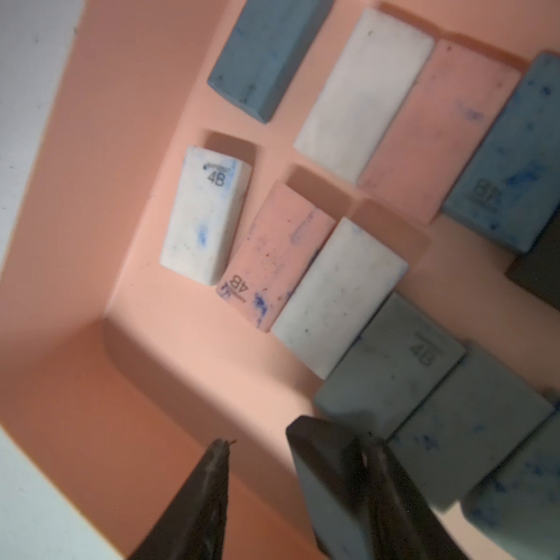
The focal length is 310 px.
[request] Imagine arms parked at each side of the frame. Which arm, right or left, would need to stretch more to reach the grey erasers?
[reply] left
[request] Rotate the picture 90 degrees clockwise: which edge, bottom or top, is the grey erasers now closer to?
[reply] bottom
[request] Would lifting the storage box at pixel (x=55, y=378) straight up in the picture leave it on the right side of the image?
[reply] no
